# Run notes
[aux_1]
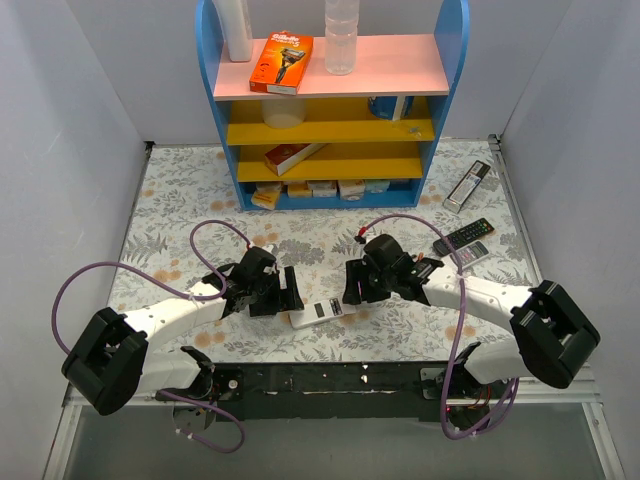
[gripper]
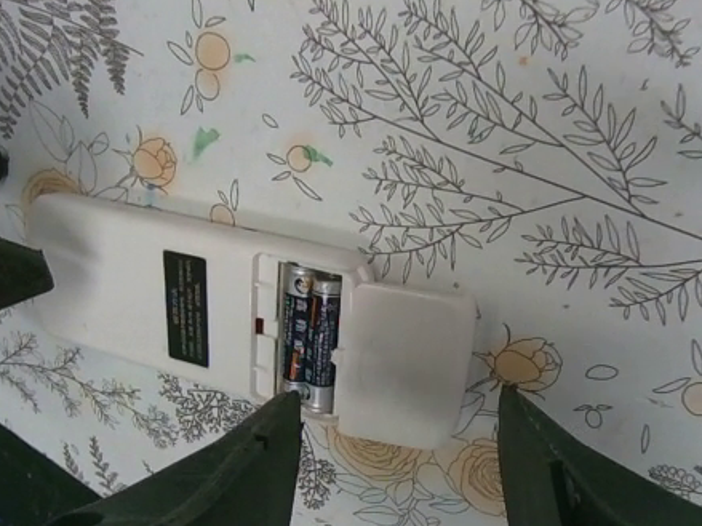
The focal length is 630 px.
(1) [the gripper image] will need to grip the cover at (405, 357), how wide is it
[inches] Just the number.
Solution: 1.5
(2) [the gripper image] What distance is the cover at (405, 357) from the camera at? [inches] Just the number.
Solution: 7.1
